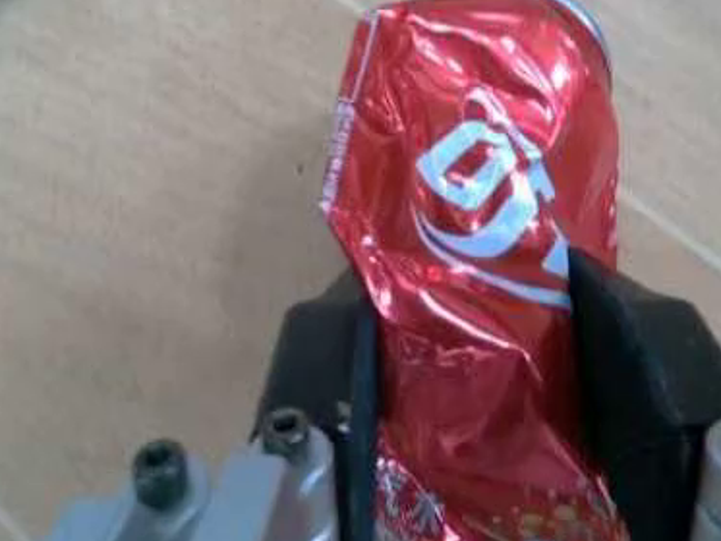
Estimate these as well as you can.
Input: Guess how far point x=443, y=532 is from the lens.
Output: Approximately 11.9 centimetres
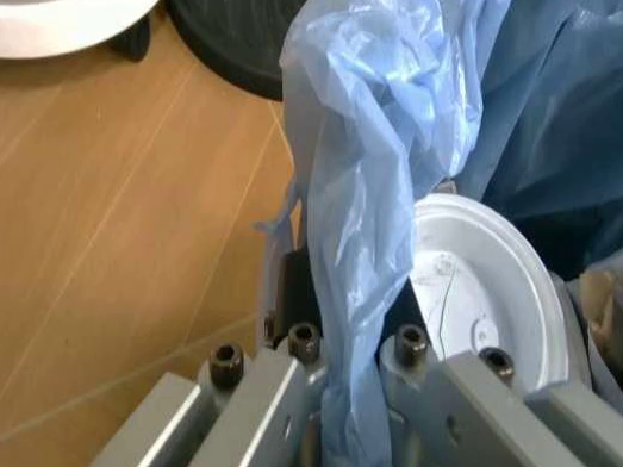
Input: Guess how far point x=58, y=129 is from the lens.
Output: Approximately 50.3 centimetres
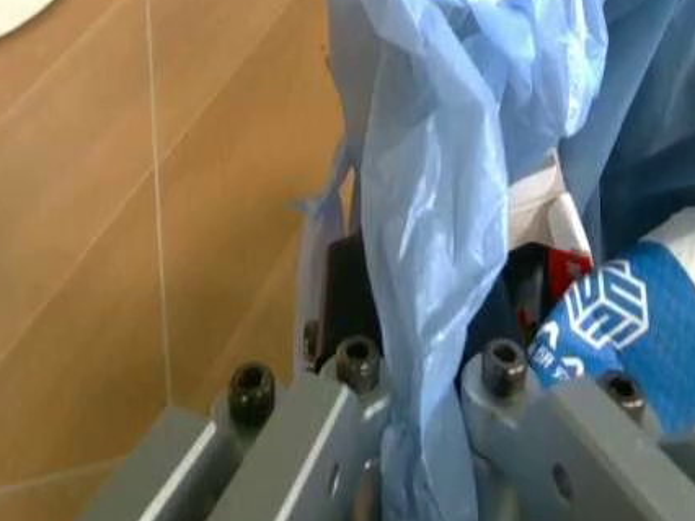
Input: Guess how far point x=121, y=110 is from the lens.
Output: Approximately 53.4 centimetres
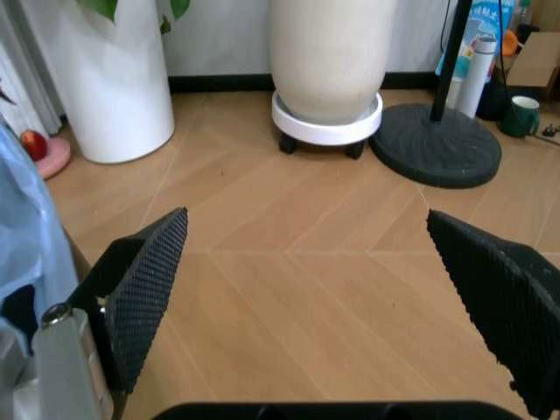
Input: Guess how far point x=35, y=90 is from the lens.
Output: Approximately 102.5 centimetres
